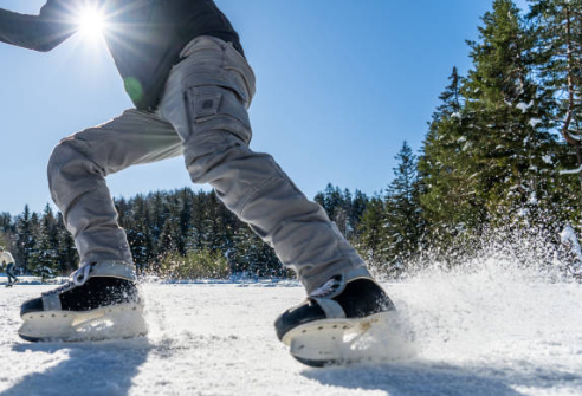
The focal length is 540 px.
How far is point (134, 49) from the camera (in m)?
1.398
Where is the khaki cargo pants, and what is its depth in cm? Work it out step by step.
Pixel: (207, 157)
Edges: (65, 138), (361, 259)
Span in the image = sqrt((361 - 65)**2 + (259 - 138)**2) = 320 px
Real span ~ 73.9 cm
Distance = focal length * real span / span in the image = 540 * 73.9 / 320 = 124.7 cm
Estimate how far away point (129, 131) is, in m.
1.486
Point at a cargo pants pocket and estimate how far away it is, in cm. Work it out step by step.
Pixel: (217, 111)
Edges: (186, 95), (251, 130)
Span in the image = sqrt((251 - 186)**2 + (130 - 95)**2) = 74 px
Real span ~ 16.8 cm
Distance = focal length * real span / span in the image = 540 * 16.8 / 74 = 122.6 cm
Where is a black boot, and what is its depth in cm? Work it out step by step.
Pixel: (84, 309)
Edges: (23, 319), (141, 298)
Span in the image = sqrt((141 - 23)**2 + (319 - 298)**2) = 120 px
Real span ~ 28.2 cm
Distance = focal length * real span / span in the image = 540 * 28.2 / 120 = 126.9 cm
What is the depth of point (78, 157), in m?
1.397
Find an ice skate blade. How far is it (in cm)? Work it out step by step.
Pixel: (84, 324)
Edges: (19, 329), (144, 320)
Span in the image = sqrt((144 - 19)**2 + (329 - 320)**2) = 125 px
Real span ~ 29.6 cm
Distance = focal length * real span / span in the image = 540 * 29.6 / 125 = 127.9 cm
